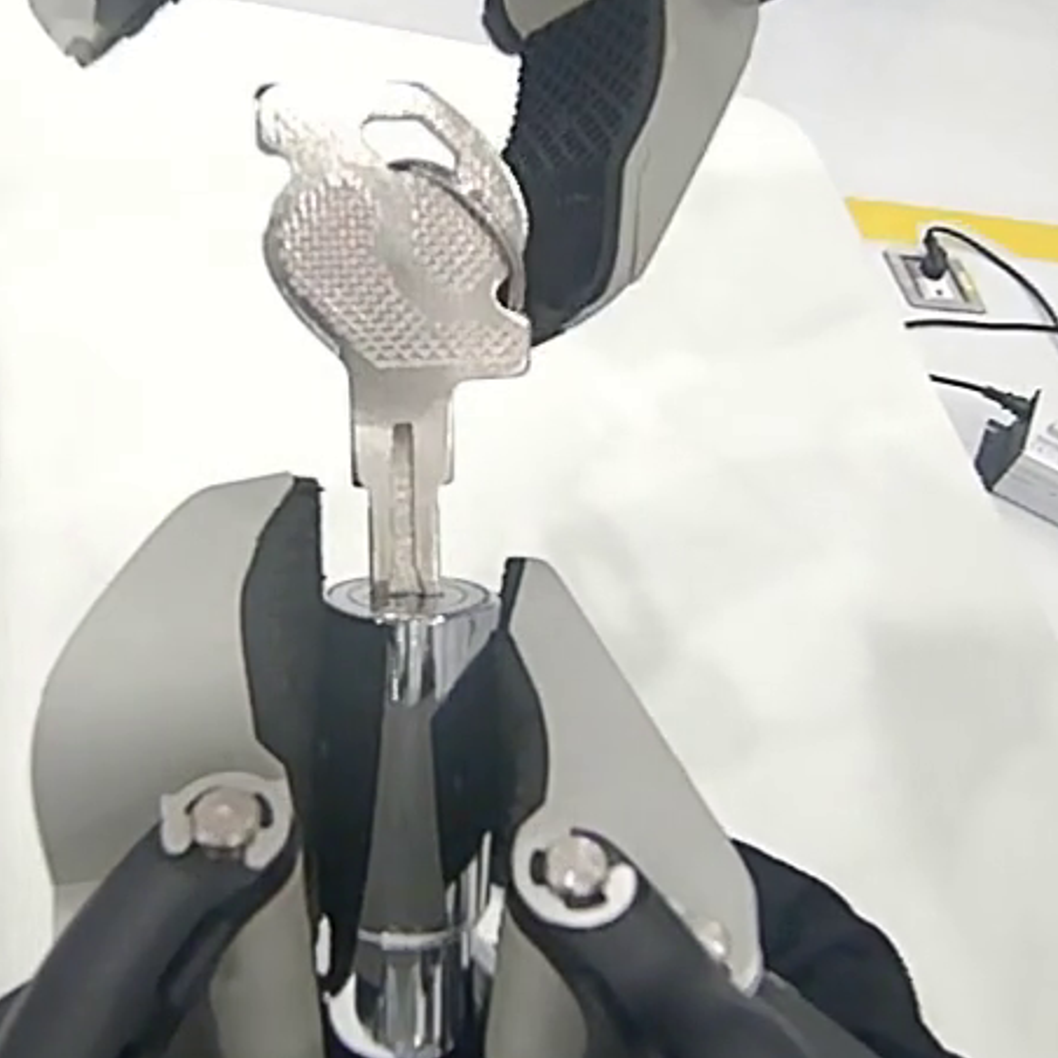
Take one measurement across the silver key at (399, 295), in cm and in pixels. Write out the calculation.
Actual span ≈ 4.8 cm
Edges: (385, 86), (420, 598)
Apparent span = sqrt((420 - 385)^2 + (598 - 86)^2) = 513 px
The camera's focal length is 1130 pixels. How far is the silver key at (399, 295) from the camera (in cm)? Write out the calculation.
Depth = focal length * actual span / apparent span = 1130 * 4.8 / 513 = 10.6 cm
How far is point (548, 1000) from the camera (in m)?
0.085
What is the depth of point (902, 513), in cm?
40.0
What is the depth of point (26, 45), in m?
0.461
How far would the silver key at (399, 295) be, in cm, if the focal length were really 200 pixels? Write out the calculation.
Depth = focal length * actual span / apparent span = 200 * 4.8 / 513 = 1.9 cm
